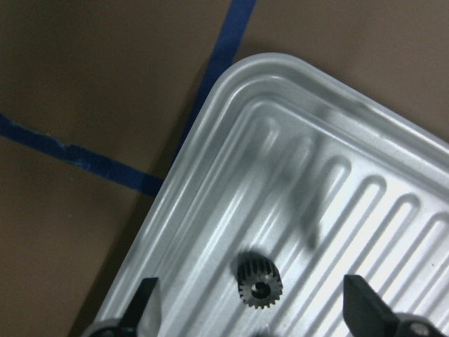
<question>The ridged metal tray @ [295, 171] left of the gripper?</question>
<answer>No.</answer>
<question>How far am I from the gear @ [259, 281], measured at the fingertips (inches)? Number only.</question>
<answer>0.3</answer>
